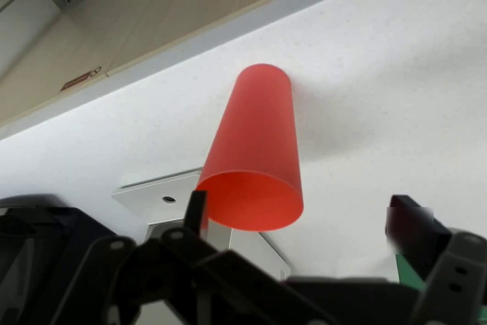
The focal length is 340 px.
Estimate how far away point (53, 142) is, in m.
0.489
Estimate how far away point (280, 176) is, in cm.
23.3
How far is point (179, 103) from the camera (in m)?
0.396
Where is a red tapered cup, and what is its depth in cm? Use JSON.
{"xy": [266, 189], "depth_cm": 29.9}
